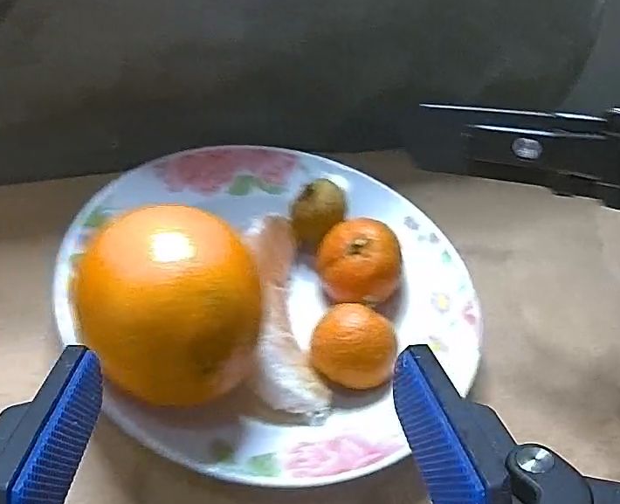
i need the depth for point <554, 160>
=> 116 mm
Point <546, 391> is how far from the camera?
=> 243 mm
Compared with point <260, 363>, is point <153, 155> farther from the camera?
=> Yes
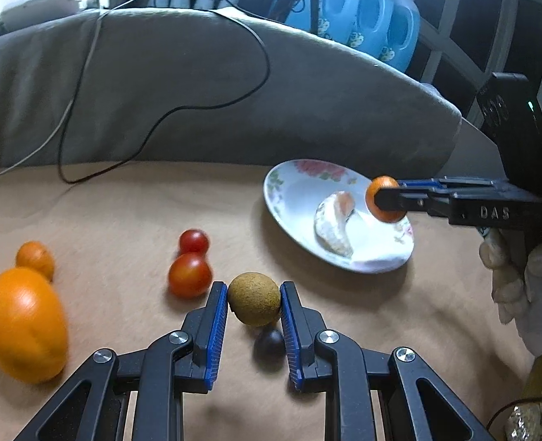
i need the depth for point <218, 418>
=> 114 mm
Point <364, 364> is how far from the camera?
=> 65 mm
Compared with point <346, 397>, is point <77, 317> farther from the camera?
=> Yes
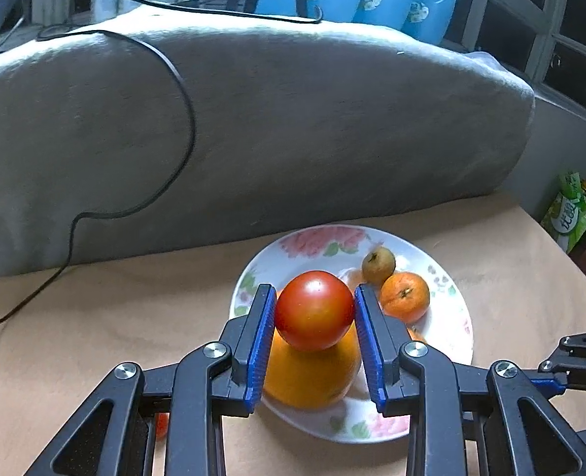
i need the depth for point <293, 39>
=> 170 mm
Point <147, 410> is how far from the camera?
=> 70 mm
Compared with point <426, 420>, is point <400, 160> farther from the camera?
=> Yes
